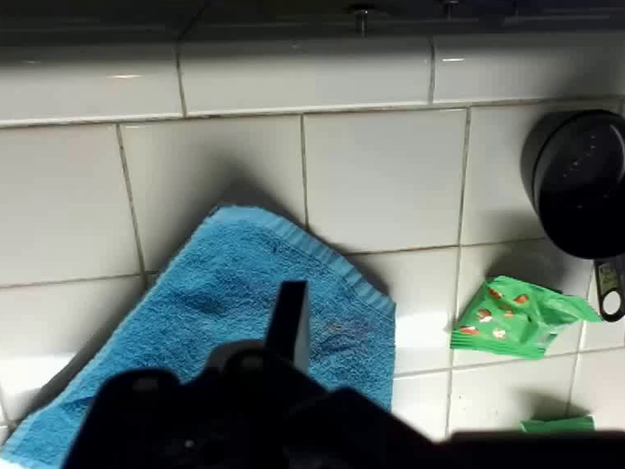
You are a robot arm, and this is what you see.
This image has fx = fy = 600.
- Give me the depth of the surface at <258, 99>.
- 0.374 m
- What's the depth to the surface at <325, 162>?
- 0.395 m
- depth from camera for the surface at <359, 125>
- 0.387 m
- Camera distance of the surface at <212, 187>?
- 0.395 m
